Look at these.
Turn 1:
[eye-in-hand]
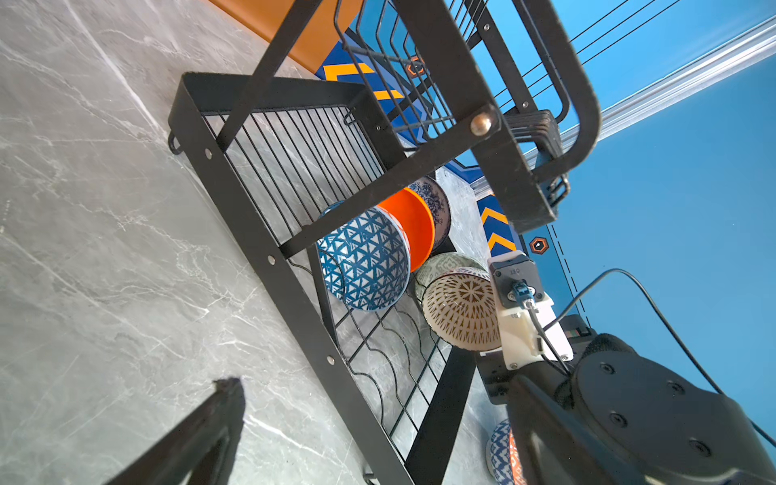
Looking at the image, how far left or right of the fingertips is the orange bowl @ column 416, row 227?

That's 0.051 m right.

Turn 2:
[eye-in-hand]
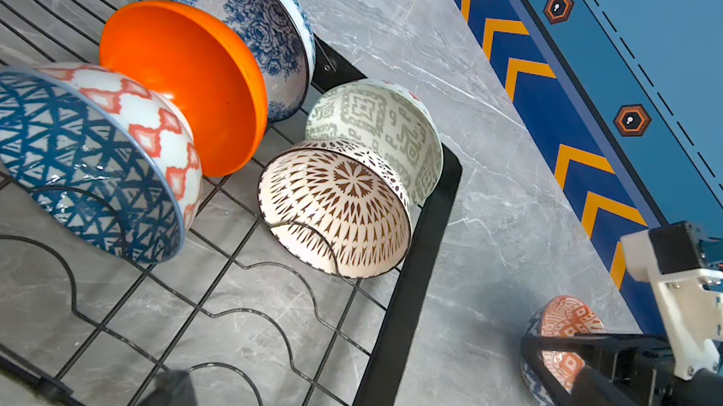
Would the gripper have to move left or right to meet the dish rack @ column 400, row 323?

Right for the dish rack @ column 400, row 323.

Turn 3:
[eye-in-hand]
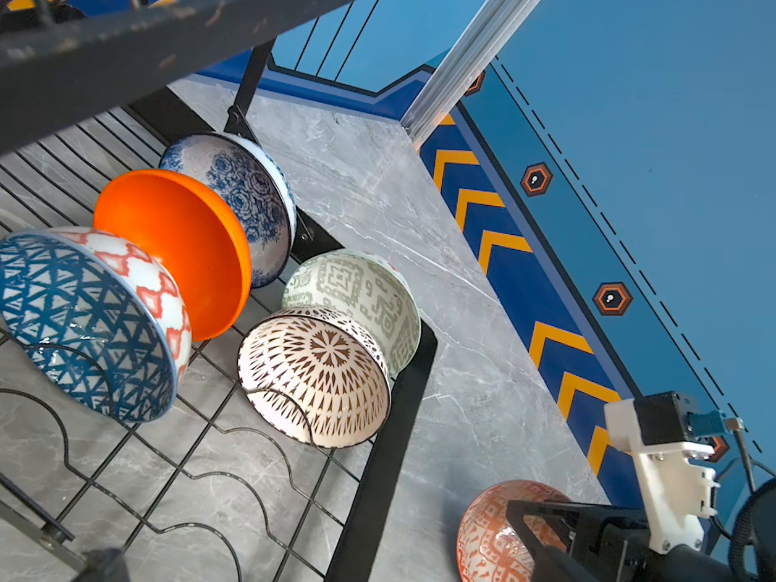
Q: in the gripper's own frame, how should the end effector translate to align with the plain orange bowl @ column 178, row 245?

Approximately 0.106 m left and 0.009 m up.

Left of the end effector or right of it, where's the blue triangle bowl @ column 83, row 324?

For the blue triangle bowl @ column 83, row 324, it's left.

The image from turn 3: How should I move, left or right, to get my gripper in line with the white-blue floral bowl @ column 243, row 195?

I'd say left.

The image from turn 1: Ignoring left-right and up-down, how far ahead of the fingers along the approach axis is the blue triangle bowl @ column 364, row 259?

About 0.194 m.

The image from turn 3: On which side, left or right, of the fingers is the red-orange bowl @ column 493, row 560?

It's right for the red-orange bowl @ column 493, row 560.

